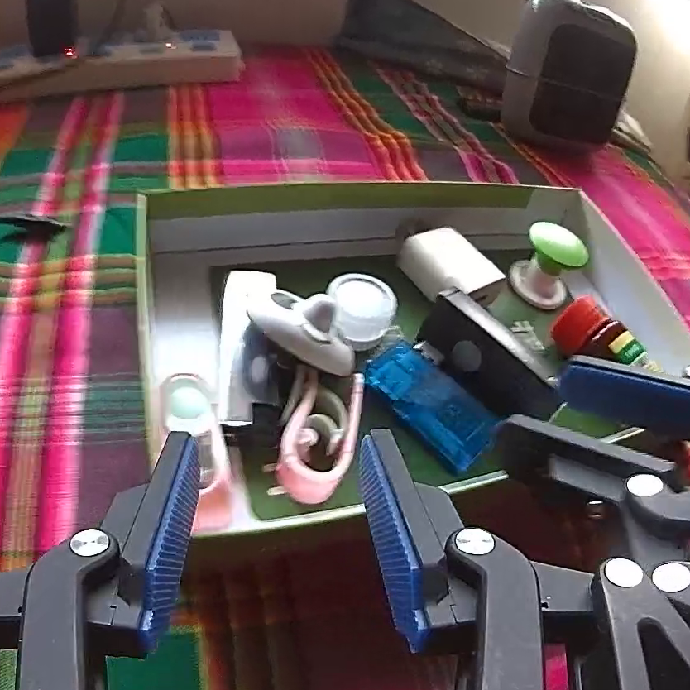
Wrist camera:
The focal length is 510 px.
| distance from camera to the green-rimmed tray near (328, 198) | 0.23 m. |
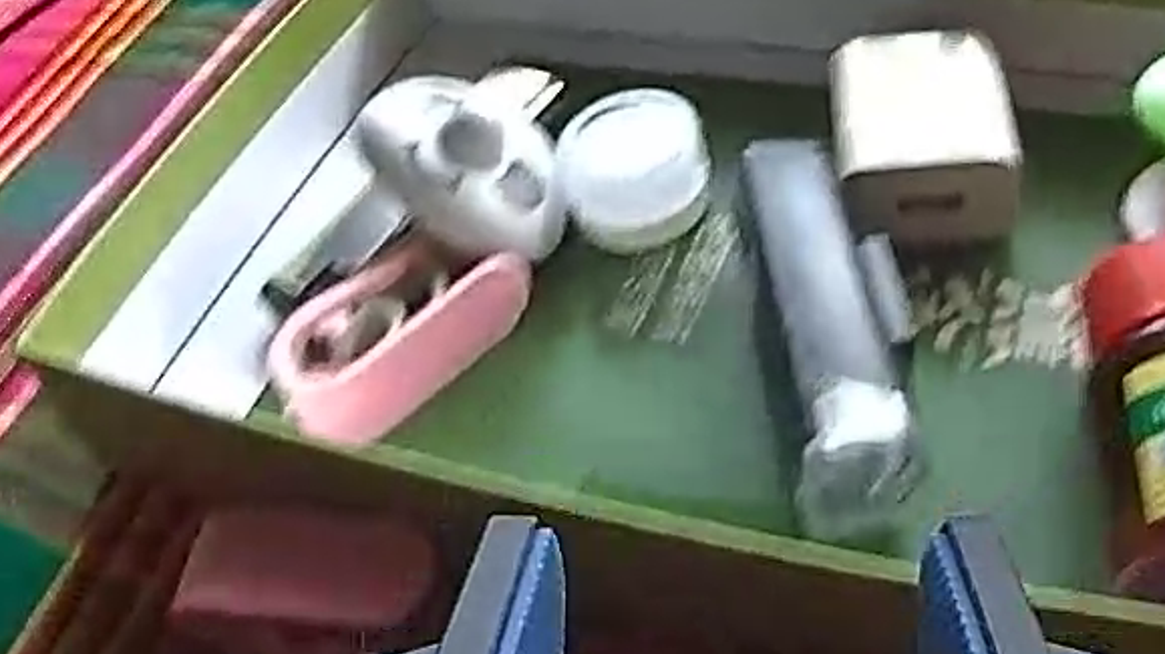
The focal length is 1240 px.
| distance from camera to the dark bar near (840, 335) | 0.18 m. |
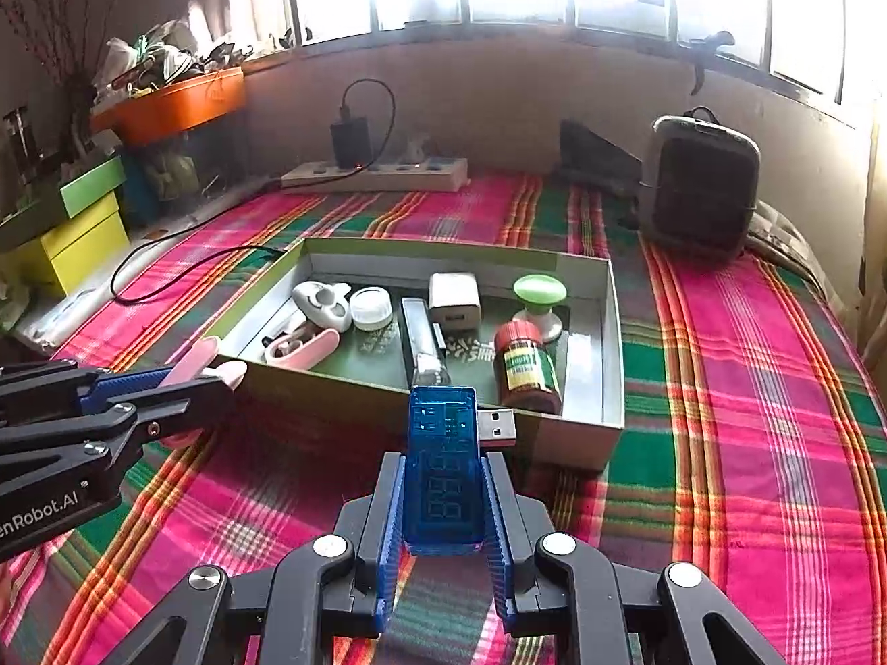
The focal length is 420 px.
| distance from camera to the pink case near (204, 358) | 0.15 m. |
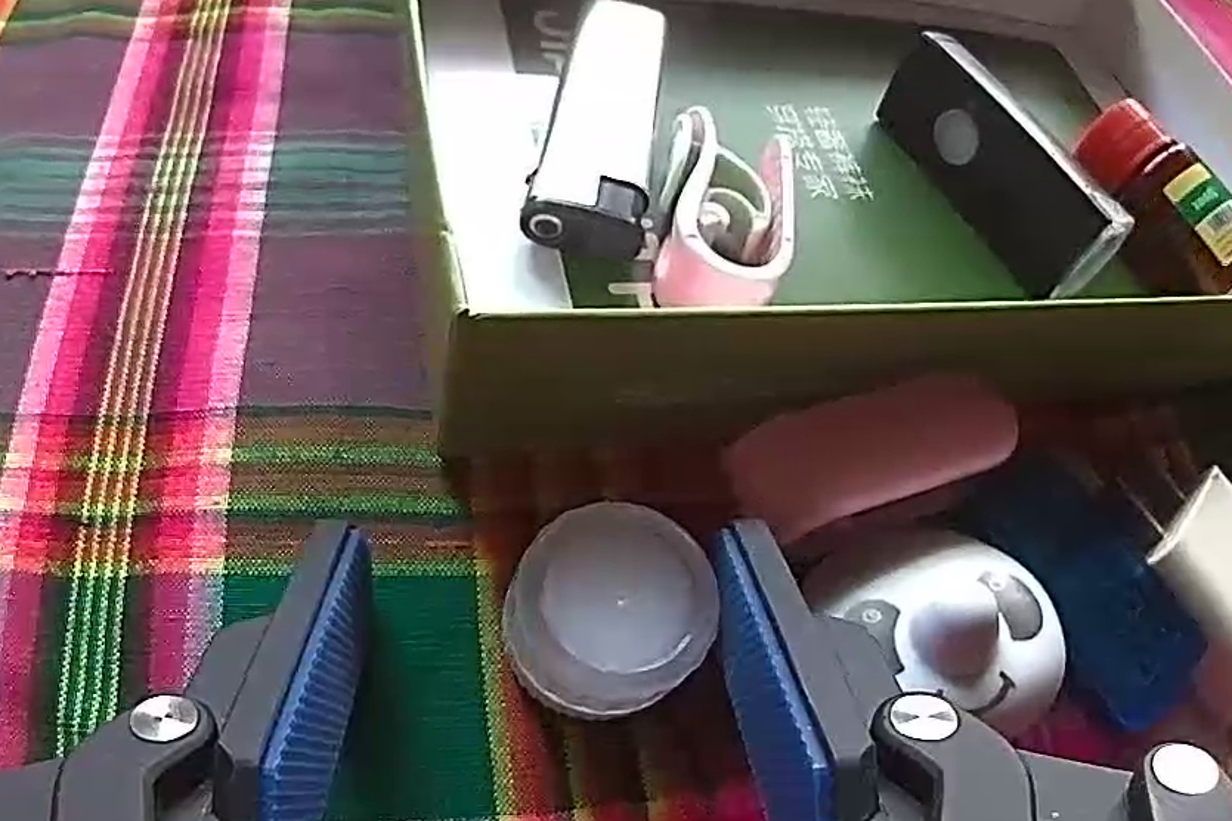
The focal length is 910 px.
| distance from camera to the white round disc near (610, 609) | 0.11 m. |
